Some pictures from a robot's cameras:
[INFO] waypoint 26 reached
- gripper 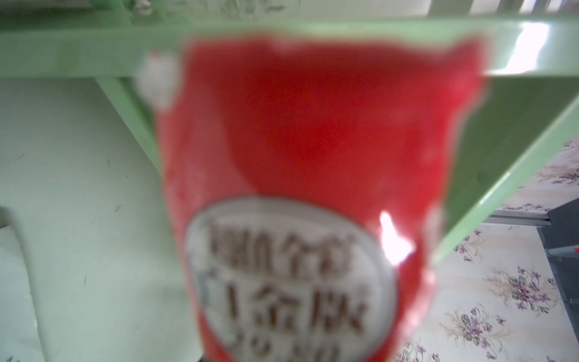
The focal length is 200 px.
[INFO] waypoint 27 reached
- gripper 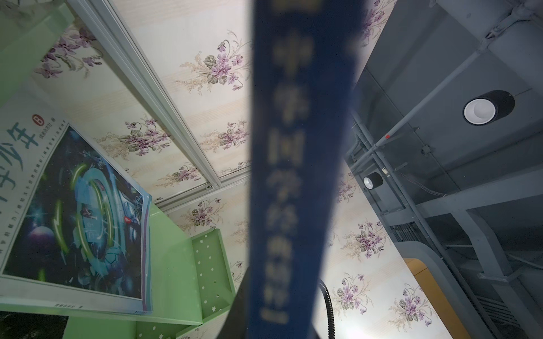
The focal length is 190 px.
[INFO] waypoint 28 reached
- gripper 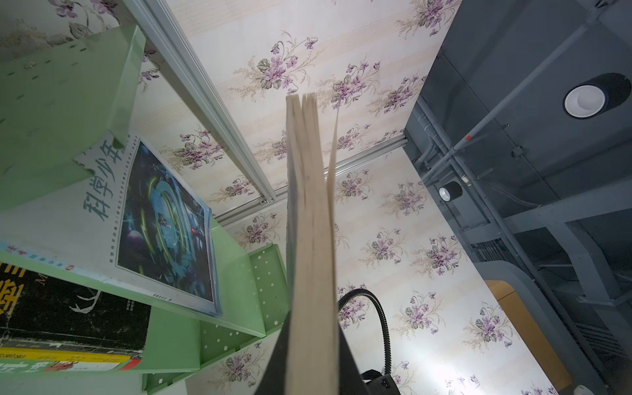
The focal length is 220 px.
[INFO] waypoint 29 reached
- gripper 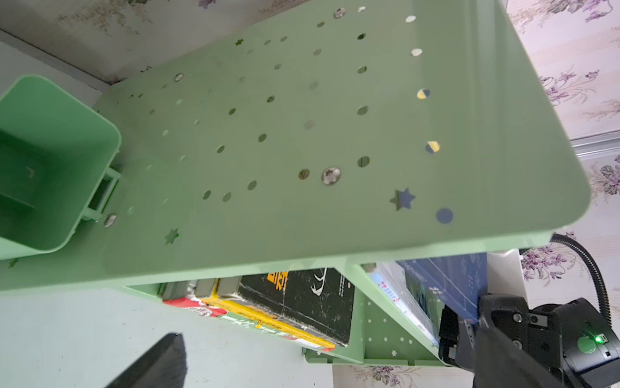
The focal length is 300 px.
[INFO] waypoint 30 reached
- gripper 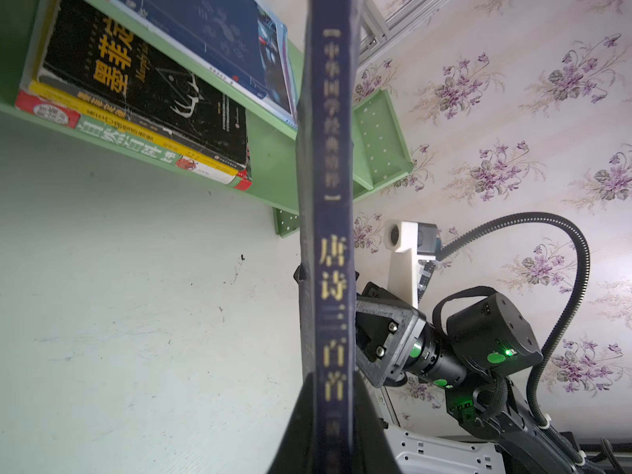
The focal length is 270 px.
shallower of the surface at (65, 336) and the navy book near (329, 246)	The navy book near (329, 246)
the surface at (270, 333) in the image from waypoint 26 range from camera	6.5cm
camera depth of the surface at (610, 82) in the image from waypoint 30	48.9cm
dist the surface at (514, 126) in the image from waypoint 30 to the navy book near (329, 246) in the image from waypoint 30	72.5cm
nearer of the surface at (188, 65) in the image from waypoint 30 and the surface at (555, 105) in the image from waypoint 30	The surface at (188, 65) in the image from waypoint 30
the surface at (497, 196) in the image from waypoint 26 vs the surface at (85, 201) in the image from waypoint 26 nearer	The surface at (497, 196) in the image from waypoint 26
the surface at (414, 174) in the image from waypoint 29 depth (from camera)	11.7cm
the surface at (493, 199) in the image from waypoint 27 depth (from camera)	153.9cm
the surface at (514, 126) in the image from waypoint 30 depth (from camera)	58.0cm
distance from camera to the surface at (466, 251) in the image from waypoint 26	66.1cm
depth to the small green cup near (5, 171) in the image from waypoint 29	24.2cm
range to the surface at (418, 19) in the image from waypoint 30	63.9cm
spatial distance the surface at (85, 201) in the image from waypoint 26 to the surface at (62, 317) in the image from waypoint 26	8.7cm
